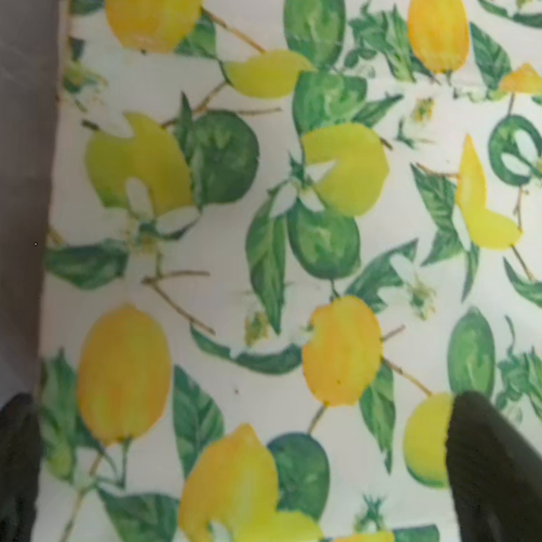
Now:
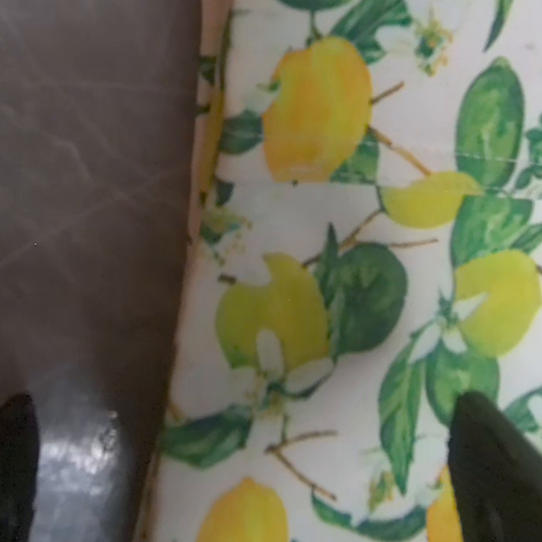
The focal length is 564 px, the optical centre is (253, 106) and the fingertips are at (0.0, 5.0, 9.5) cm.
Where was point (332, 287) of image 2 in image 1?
[191, 146]
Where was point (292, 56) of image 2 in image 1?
out of view
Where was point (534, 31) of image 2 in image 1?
out of view
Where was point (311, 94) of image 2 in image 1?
out of view
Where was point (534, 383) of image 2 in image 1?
[393, 242]
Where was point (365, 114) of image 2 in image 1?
out of view
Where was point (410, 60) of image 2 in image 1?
out of view
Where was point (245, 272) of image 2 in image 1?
[107, 123]
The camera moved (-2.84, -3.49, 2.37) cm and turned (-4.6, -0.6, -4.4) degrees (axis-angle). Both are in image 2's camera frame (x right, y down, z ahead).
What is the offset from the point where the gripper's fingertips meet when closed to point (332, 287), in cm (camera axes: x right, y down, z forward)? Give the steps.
Same point in image 1: (191, 146)
Lens distortion: small
Corrected for the turn = (191, 146) rotated by (4.6, 0.6, 4.4) degrees = (196, 96)
Parallax in y = 96 - 287 = -191 px
Pixels from centre = 96 - 106 = -10 px
Depth = (focal length · move down - pixels from centre · move ahead) / parallax = (564 · (-3.49) - (-10) · 2.37) / (-191) = (-1968.36 - (-23.7)) / (-191) = -1944.66 / (-191) = 10.2 cm
Right of the camera ≈ 1.4 cm
Down from the camera ≈ 3.1 cm
From the fingertips = (right, down, depth) - fingertips = (1.4, 3.1, 10.2) - (0.0, 5.0, 9.5) = (1.4, -1.9, 0.7) cm
If I closed now, would that point be between the fingertips? maybe
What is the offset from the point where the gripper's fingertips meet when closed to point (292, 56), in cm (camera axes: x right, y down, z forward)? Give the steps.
Same point in image 1: out of view, so can't triangulate
Depth by eye ≈ 8.9 cm
Right of the camera = (x - centre x) · depth / focal length = (292 - 253) · 8.9 / 564 = 0.6 cm
Down from the camera = (y - centre y) · depth / focal length = (56 - 106) · 8.9 / 564 = -0.8 cm
From the fingertips = (right, down, depth) - fingertips = (0.6, -0.8, 8.9) - (0.0, 5.0, 9.5) = (0.6, -5.8, -0.6) cm
If I closed now, would that point be between the fingertips? no
